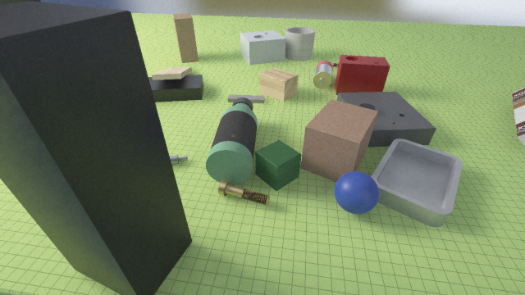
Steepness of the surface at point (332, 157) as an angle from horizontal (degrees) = 90
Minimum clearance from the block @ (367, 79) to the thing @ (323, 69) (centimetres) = 0.7
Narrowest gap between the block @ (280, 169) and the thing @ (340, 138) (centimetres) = 1.2
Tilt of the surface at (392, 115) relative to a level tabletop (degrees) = 0
